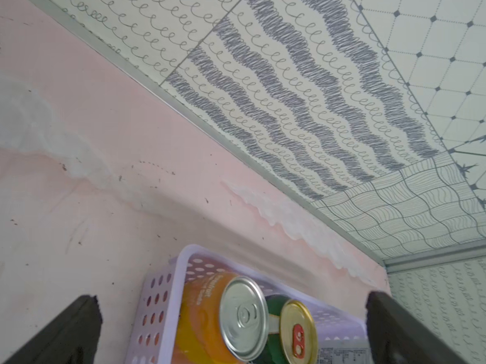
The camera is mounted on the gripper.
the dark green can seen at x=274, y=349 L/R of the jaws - Right.
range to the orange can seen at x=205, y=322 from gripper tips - 13.1 cm.
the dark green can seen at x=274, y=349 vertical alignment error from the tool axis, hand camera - 15.6 cm down.
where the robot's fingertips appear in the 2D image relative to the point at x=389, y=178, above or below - Below.
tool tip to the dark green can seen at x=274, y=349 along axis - 7.7 cm.
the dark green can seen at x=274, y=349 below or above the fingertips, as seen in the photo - Below.
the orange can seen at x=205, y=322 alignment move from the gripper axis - 2.0 cm left / 11.0 cm down.
